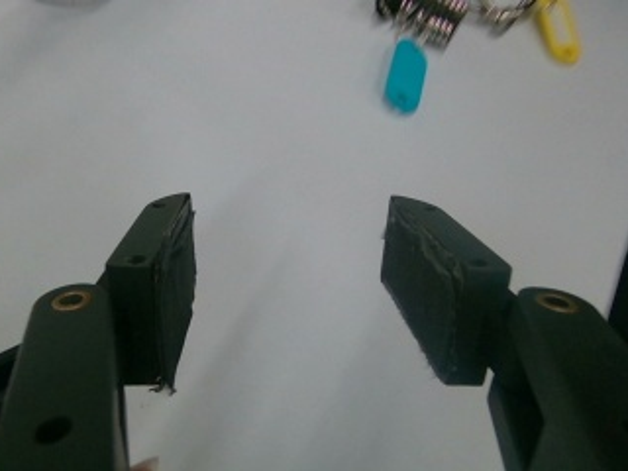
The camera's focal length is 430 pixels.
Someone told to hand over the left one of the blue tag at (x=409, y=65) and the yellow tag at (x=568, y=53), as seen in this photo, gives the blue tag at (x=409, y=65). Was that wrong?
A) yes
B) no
B
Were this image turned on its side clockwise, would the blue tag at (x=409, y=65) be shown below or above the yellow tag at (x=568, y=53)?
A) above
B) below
A
